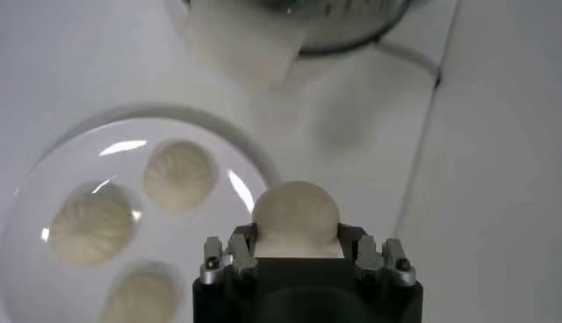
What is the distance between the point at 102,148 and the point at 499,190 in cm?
69.0

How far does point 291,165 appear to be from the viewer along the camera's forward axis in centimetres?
45.6

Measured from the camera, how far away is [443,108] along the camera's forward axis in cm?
52.2

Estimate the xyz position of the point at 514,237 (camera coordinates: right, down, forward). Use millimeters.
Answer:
(470, 152, 582)

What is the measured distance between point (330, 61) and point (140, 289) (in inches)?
17.56

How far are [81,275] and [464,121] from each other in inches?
26.25

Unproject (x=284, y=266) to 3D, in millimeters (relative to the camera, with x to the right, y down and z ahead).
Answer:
(0, 57, 158)

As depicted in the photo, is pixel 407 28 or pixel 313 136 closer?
pixel 313 136

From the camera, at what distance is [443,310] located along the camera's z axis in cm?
53.9

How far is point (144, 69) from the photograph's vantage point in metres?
0.396

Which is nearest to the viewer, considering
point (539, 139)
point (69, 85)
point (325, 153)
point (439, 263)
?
point (69, 85)

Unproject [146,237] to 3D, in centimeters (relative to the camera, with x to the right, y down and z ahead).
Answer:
(-19.2, 10.4, 39.8)

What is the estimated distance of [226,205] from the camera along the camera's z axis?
0.420 meters

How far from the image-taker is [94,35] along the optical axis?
37.9 cm

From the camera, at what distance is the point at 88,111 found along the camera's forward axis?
0.378 m

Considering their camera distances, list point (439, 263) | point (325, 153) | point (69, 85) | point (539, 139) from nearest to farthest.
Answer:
point (69, 85)
point (325, 153)
point (439, 263)
point (539, 139)

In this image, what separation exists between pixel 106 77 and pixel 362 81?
387mm

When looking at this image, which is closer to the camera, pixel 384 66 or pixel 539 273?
pixel 384 66

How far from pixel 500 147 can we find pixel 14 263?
0.796 meters

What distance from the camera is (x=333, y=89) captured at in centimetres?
47.4

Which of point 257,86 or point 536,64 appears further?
point 536,64

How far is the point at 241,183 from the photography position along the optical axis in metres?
0.425

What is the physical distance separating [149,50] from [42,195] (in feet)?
0.760
